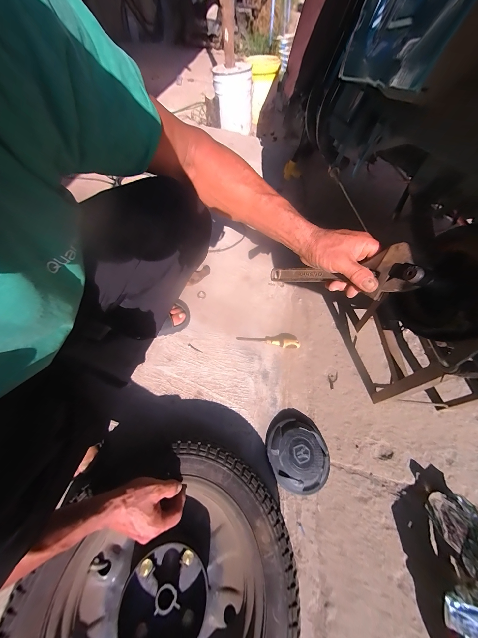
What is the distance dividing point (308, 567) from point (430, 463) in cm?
39.2

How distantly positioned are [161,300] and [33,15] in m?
0.41

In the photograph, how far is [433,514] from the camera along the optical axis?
47.2cm

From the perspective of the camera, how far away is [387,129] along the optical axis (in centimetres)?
43.8

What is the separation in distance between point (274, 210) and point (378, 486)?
27.01 inches

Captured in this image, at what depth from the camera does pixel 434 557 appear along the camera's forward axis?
1.459 ft

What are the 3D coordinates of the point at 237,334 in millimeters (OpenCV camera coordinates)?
(-6, 49, 684)

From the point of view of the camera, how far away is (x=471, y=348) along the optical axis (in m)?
0.26

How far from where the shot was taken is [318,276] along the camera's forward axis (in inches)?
15.20

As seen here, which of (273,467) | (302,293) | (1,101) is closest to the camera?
(1,101)

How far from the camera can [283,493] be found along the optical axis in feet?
1.68

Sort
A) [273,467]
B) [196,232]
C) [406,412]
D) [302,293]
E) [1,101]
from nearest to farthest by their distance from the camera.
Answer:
[1,101] < [196,232] < [273,467] < [406,412] < [302,293]

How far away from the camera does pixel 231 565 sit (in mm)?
390

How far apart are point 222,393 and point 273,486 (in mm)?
245

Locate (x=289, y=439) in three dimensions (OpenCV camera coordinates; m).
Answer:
(0.131, 0.312, 0.542)

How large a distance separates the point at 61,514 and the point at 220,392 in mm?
397

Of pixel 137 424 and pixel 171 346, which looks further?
pixel 171 346

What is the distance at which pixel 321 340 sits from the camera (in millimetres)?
752

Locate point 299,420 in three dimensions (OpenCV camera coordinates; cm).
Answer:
(17.1, 28.6, 59.0)

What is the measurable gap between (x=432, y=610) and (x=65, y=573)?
2.378 ft

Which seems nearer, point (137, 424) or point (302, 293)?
point (137, 424)

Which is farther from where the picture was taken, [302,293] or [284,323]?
[302,293]

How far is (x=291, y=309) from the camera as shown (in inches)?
32.15
